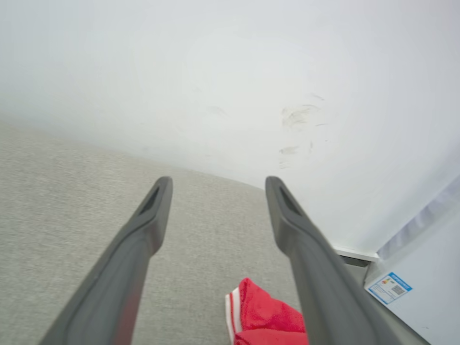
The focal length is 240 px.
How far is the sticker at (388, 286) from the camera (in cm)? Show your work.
Physical span ≈ 9.0 cm
Edges: (382, 277), (396, 299)
Span in pixels = √((396 - 382)² + (299 - 277)²) = 26 px
Distance from the camera = focal length · physical span / span in pixels = 240 · 9.0 / 26 = 83.1 cm
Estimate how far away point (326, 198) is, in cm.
70.1
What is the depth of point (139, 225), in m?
0.080
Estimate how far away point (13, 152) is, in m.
0.316
